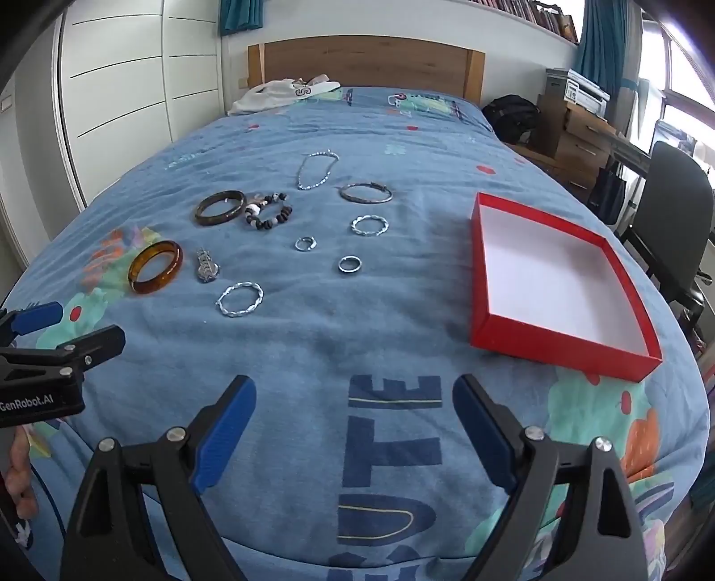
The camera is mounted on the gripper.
Between the surface at (214, 95) and the bed at (313, 339), which is nearer the lens?
Answer:
The bed at (313, 339).
Between the surface at (405, 466) and the surface at (230, 213), which is nearer the lens?
Answer:
The surface at (405, 466).
Between the surface at (151, 235) and the surface at (426, 385), which is nearer the lens?
Answer:
The surface at (426, 385).
Between the surface at (226, 269) and the surface at (210, 225), which is nearer the lens?
Answer:
The surface at (226, 269).
Could you work out the distance between the surface at (210, 225) and the surface at (151, 235)?
Answer:
Roughly 9.6 cm in a straight line.
